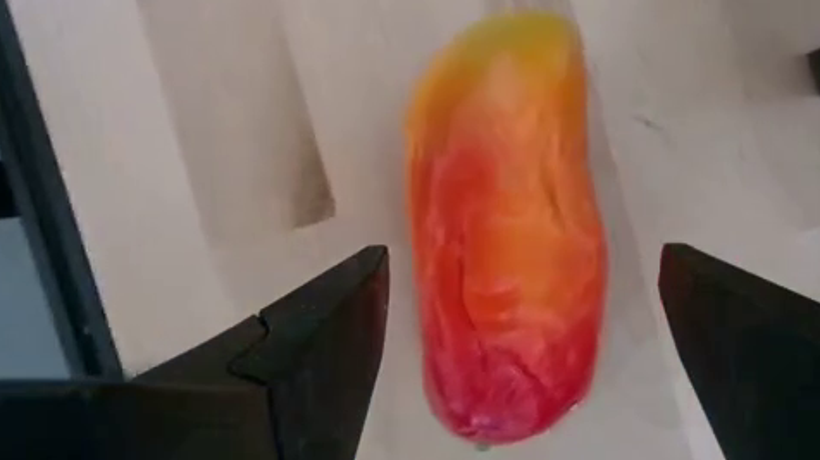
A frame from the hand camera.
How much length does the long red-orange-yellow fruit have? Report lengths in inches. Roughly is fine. 4 inches
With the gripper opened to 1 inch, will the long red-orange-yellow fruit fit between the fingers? no
